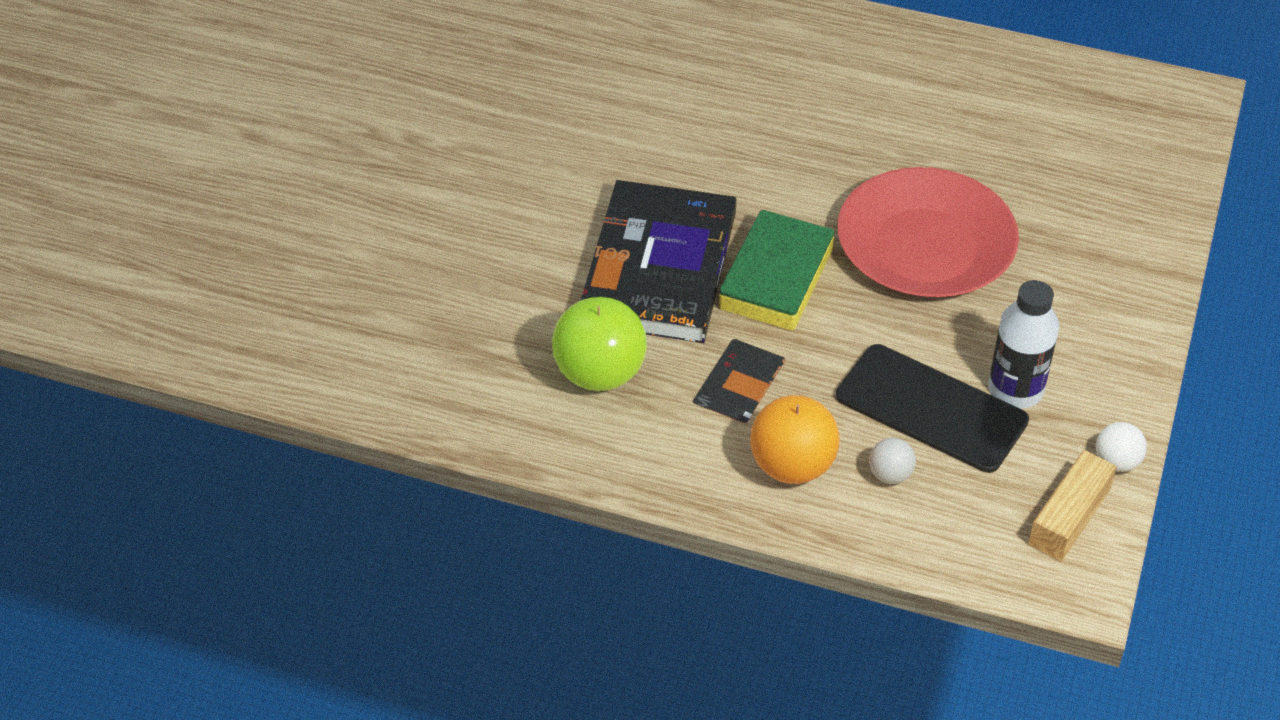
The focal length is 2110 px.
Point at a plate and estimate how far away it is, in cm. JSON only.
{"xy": [928, 231], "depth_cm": 201.9}
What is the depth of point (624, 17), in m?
2.23
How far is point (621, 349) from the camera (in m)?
1.84
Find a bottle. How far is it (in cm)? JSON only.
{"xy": [1025, 346], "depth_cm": 181.8}
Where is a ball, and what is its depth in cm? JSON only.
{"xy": [892, 460], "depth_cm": 179.7}
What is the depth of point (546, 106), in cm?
213.9
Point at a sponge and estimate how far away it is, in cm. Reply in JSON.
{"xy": [776, 269], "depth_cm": 195.5}
